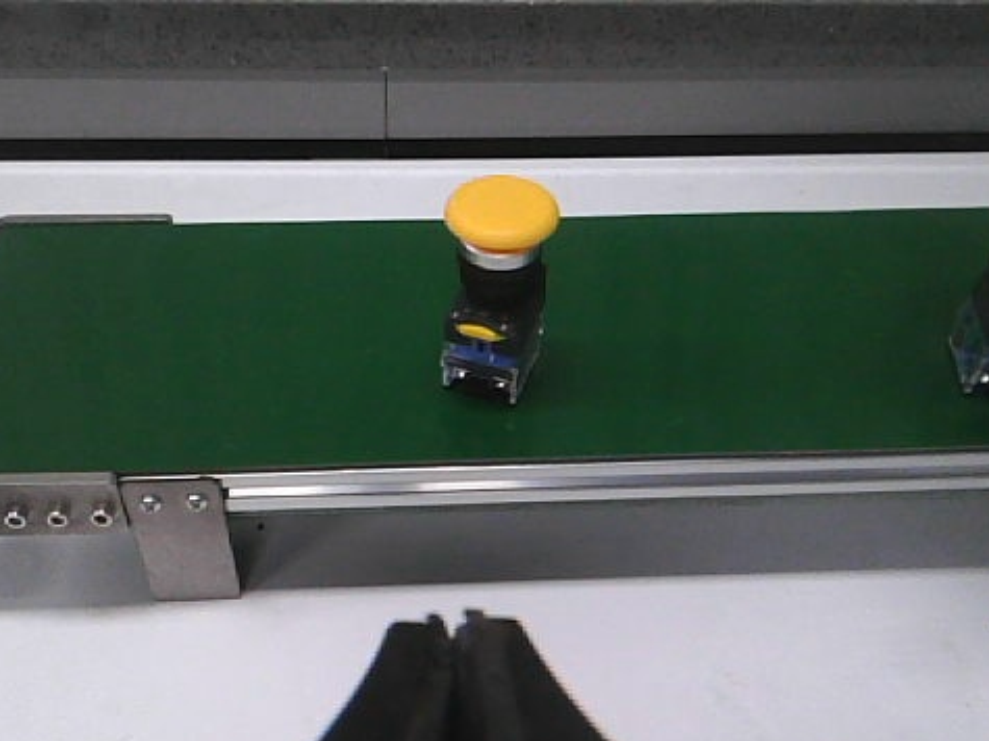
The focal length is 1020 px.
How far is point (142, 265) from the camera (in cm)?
43.1
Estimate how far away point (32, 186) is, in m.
0.586
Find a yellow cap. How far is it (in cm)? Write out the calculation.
Pixel: (494, 213)
Opposite edges: (446, 214), (559, 214)
Apparent span = 559 − 446 = 113 px
Real span ≈ 3.7 cm
Depth = focal length × real span / apparent span = 1020 × 3.7 / 113 = 33.4 cm
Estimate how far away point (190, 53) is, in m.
0.565
